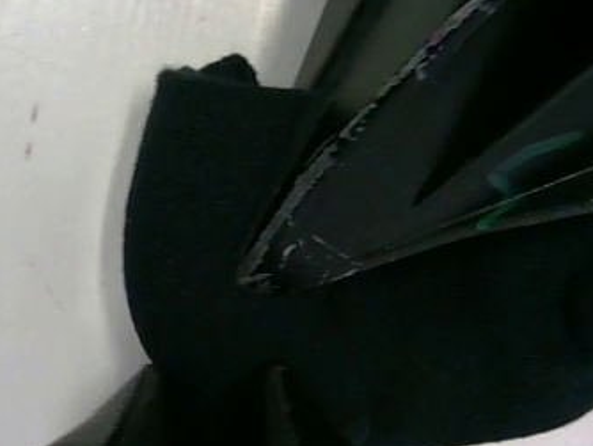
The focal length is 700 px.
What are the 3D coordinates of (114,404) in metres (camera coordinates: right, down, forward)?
(-0.031, 0.031, 0.115)

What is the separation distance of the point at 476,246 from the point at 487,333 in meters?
0.021

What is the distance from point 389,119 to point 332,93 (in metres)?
0.014

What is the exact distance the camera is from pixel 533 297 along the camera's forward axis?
0.543ft

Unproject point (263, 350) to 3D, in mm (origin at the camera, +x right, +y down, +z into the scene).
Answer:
(-7, 27, 147)

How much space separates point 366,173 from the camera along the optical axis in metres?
0.121

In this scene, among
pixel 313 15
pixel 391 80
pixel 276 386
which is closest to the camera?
pixel 391 80

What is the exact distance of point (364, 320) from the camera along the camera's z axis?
0.157m

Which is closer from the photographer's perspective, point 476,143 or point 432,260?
point 476,143

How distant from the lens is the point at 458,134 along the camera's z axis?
0.389 ft

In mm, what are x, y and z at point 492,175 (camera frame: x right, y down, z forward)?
(34, -8, 125)

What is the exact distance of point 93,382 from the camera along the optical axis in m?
0.154

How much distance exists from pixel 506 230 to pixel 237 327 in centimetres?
6.5

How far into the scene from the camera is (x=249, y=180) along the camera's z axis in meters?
0.133

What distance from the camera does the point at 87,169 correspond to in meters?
0.147

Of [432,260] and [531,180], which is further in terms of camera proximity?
[432,260]

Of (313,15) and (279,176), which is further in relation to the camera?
(313,15)

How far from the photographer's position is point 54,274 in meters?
0.149

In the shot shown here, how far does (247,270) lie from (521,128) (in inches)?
2.17

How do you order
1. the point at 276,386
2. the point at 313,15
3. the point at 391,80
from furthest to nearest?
the point at 313,15, the point at 276,386, the point at 391,80

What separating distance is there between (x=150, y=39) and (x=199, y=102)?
27mm

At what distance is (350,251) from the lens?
0.134 m
